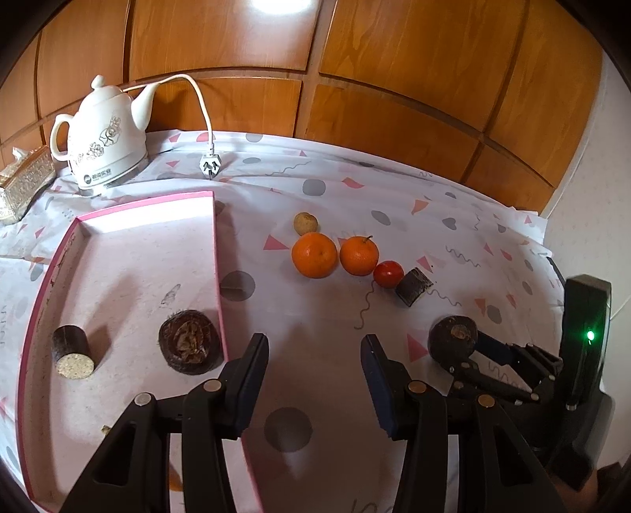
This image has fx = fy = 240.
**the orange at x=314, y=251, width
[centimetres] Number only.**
4.1

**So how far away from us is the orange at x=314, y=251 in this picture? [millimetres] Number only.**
207

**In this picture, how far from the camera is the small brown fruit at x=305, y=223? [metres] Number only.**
0.249

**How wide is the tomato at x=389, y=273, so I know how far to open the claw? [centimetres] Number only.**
2.7

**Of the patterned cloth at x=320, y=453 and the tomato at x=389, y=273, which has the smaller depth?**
patterned cloth

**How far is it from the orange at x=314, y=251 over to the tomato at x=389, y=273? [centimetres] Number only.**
7.7

